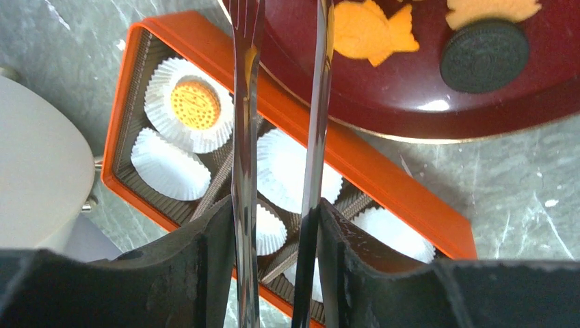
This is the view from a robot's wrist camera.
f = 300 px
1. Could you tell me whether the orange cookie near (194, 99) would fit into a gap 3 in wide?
yes
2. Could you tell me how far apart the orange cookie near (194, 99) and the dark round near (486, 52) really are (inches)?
9
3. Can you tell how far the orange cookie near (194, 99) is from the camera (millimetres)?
270
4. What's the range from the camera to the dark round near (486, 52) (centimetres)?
17
